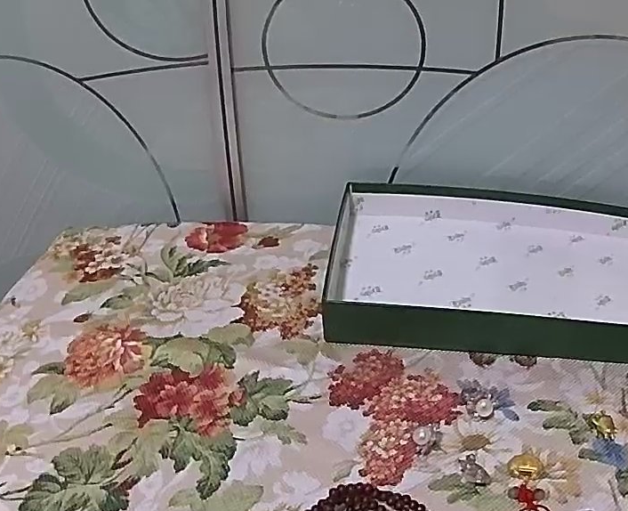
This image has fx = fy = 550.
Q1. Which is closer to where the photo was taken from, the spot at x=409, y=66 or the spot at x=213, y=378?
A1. The spot at x=213, y=378.

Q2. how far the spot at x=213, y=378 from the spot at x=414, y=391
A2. Approx. 131 mm.

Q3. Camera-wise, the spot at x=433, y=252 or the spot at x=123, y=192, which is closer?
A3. The spot at x=433, y=252.

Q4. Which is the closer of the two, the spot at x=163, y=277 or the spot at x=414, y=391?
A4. The spot at x=414, y=391.

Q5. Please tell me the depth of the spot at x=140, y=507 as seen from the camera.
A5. Approx. 260 mm.

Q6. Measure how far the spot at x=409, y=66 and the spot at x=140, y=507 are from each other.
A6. Approx. 422 mm.

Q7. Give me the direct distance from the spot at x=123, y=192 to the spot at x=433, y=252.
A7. Approx. 343 mm.

